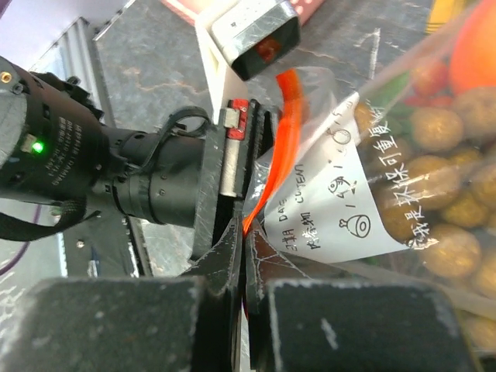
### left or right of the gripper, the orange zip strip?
That's right.

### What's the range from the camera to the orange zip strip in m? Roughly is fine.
Approximately 0.16 m.

